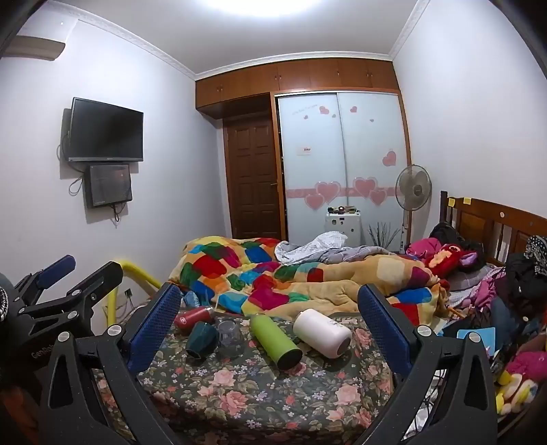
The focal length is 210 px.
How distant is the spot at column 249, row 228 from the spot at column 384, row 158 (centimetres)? ~211.3 cm
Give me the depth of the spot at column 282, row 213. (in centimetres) ~238.0 cm
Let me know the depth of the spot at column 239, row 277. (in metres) ~1.077 m
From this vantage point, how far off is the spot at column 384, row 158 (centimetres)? ~198.7 cm
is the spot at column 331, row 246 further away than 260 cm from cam No
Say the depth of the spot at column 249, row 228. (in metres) ~3.184 m
